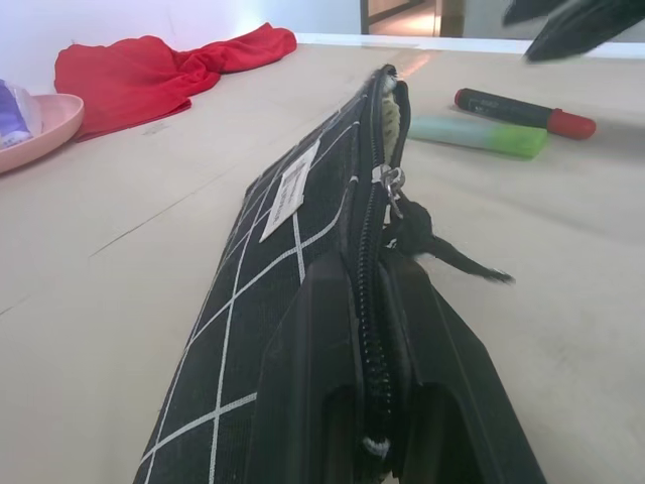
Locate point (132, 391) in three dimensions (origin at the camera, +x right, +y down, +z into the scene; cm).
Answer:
(-7.9, 6.2, 16.1)

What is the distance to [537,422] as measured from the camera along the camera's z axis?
0.14 metres

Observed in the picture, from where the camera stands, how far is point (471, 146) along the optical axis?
0.31 meters

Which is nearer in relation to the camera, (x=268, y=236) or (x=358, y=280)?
(x=358, y=280)

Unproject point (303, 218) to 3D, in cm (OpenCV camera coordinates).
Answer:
(-0.7, -0.8, 14.0)

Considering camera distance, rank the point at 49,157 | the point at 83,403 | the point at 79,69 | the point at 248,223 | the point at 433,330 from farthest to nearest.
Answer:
the point at 79,69 > the point at 49,157 > the point at 248,223 > the point at 83,403 > the point at 433,330

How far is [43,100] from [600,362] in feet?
1.90

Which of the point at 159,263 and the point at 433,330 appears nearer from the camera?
the point at 433,330

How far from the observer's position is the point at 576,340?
0.525ft

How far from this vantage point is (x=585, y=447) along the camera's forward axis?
0.423 feet

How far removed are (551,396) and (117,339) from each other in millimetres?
187

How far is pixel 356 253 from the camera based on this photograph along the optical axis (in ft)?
0.27

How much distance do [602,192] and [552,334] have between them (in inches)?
5.05

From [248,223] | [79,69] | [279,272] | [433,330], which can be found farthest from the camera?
[79,69]

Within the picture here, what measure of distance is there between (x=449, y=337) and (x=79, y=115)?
1.569ft

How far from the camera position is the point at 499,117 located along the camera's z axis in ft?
1.12

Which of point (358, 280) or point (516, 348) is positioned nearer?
point (358, 280)

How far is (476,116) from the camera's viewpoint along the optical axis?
356 millimetres

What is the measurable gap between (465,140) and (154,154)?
0.911 ft

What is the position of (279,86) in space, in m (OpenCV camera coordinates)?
(-0.059, -0.202, 0.513)

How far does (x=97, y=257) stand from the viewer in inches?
9.66

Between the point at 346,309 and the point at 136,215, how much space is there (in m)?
0.26

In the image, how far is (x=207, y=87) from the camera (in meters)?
0.54
